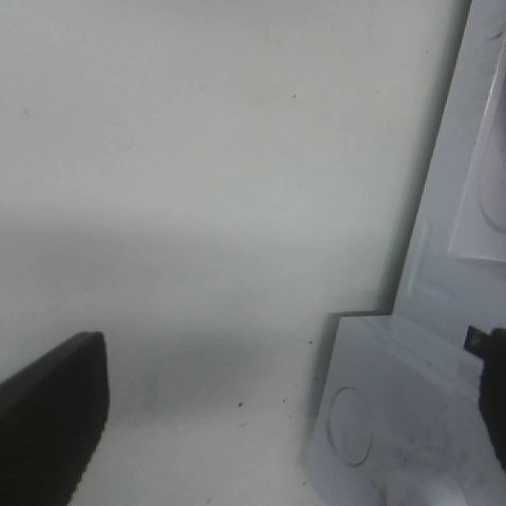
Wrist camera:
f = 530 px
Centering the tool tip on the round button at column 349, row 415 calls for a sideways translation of 3 cm to the right.
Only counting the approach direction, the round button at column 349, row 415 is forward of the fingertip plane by 12 cm.
